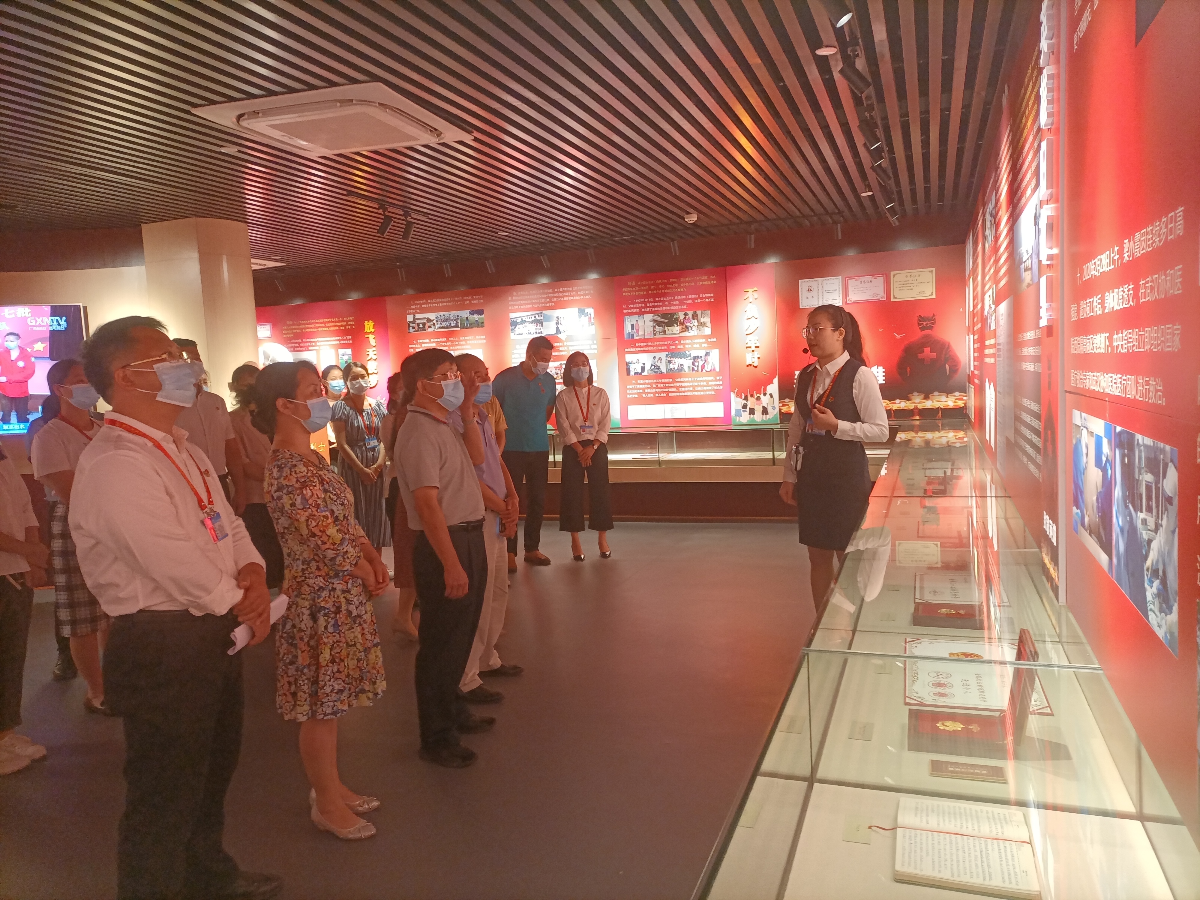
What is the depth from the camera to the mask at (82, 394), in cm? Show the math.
Edges: (68, 398), (100, 398)
Actual span parallel to the image plane ≈ 14.6 cm
Span in pixels = 100 - 68 = 32 px
Focal length ≈ 900 px
Distance from the camera = focal length * actual span / span in pixels = 900 * 14.6 / 32 = 410.6 cm
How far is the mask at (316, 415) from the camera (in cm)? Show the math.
Edges: (316, 398), (316, 432)
Actual span parallel to the image plane ≈ 11.0 cm
Span in pixels = 432 - 398 = 34 px
Distance from the camera = focal length * actual span / span in pixels = 900 * 11.0 / 34 = 291.2 cm
